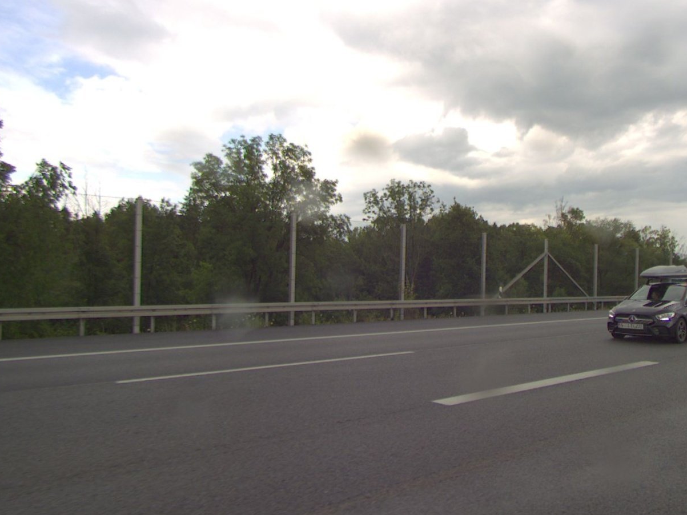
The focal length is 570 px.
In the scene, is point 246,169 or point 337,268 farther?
point 337,268

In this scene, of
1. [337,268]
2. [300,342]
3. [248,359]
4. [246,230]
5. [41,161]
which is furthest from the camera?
[337,268]

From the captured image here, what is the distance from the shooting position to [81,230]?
138 ft

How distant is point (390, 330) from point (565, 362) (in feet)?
24.8

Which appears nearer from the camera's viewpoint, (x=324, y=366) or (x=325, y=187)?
(x=324, y=366)

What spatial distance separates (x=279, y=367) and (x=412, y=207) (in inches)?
2693

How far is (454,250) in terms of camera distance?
64.3m

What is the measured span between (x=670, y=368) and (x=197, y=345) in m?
9.57

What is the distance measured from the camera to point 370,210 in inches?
3069

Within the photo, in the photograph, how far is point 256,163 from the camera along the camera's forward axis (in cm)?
4339

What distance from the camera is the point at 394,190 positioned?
7591cm

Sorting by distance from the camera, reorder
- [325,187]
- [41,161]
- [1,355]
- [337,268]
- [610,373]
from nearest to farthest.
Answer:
[610,373] < [1,355] < [41,161] < [325,187] < [337,268]

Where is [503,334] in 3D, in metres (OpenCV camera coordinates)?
(4.45, 2.07, 15.50)

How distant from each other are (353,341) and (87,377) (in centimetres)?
638

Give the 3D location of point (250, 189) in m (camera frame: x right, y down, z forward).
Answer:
(-6.41, -4.57, 40.29)

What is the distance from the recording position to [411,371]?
362 inches

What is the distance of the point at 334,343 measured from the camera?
525 inches

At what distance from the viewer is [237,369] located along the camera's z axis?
9.46 metres

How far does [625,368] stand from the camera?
9.48 meters

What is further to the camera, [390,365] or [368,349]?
[368,349]

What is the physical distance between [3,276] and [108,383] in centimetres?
2891

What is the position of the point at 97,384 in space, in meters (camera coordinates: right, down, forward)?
(-3.43, 1.71, 8.05)

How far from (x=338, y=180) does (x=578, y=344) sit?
35.5m
